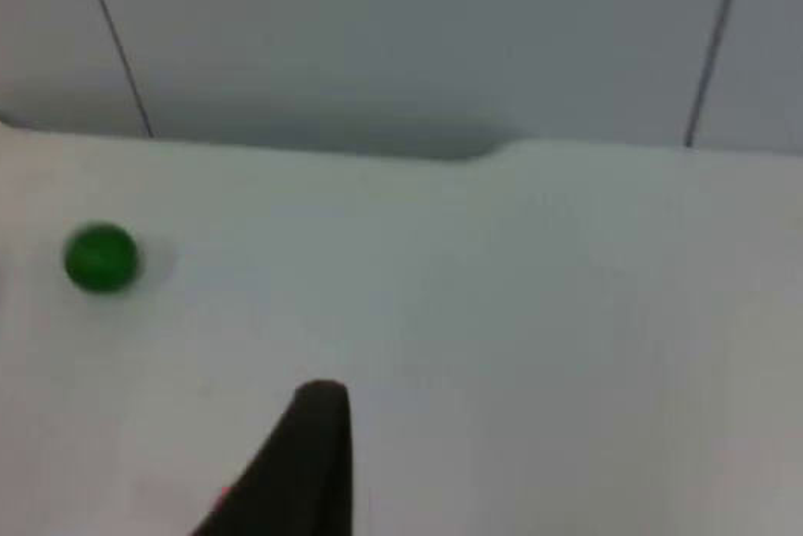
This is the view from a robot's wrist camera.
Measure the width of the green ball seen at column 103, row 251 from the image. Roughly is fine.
Around 4 cm across.

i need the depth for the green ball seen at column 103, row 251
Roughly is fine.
Around 58 cm.

